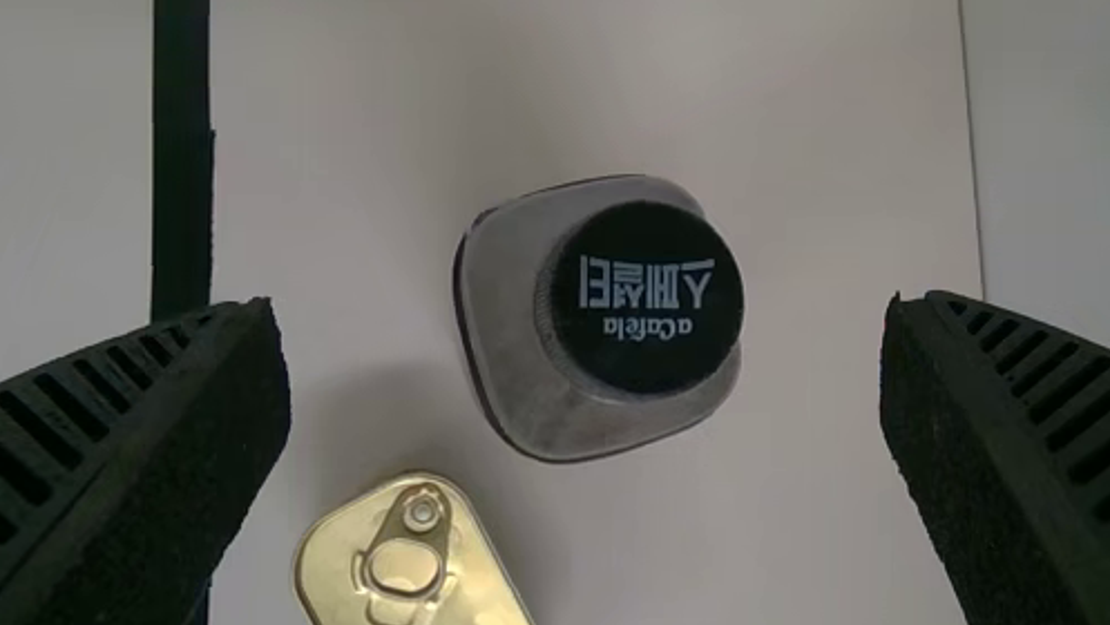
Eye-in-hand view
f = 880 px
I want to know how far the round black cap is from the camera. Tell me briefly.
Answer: The range from the camera to the round black cap is 17.0 cm.
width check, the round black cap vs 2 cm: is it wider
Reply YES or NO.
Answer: YES
